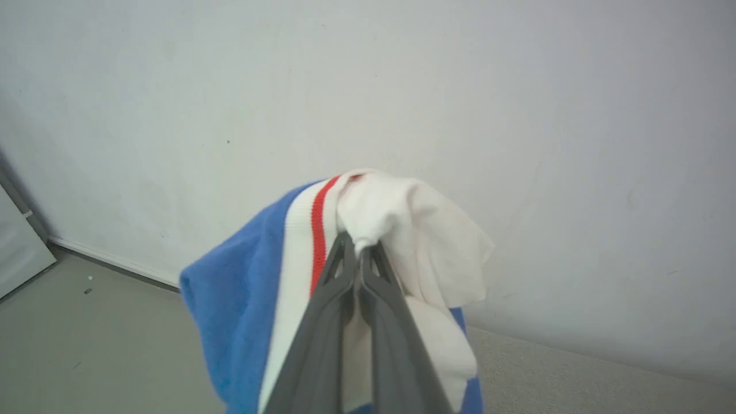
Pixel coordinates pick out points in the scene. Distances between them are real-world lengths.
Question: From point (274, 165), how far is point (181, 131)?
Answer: They're about 240 mm apart.

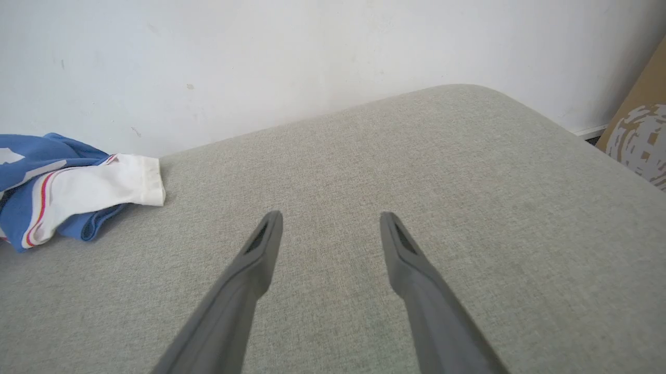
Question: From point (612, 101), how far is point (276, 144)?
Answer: They're about 818 mm apart.

